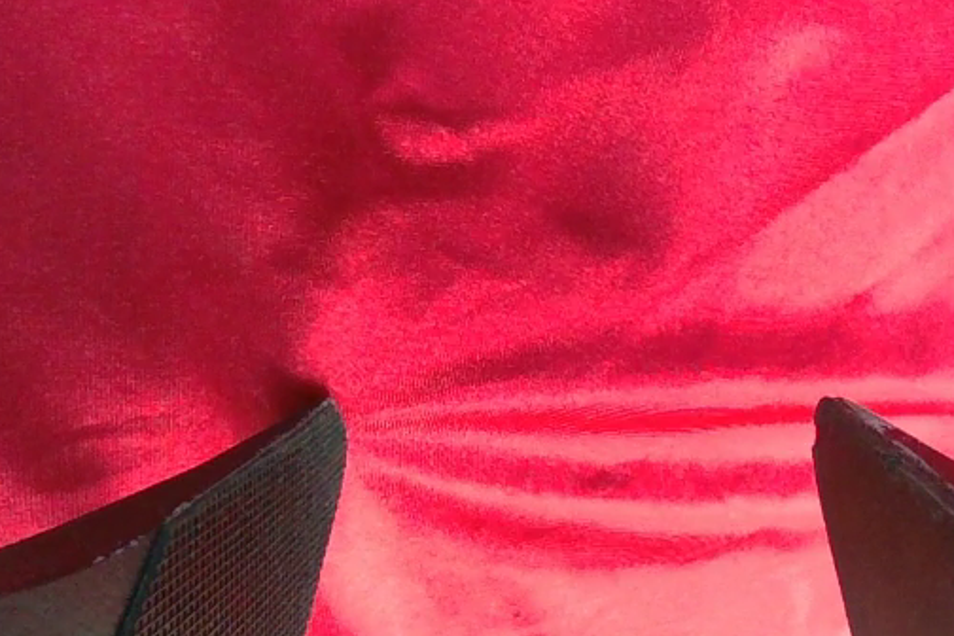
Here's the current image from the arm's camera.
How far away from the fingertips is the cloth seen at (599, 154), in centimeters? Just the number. 4.9
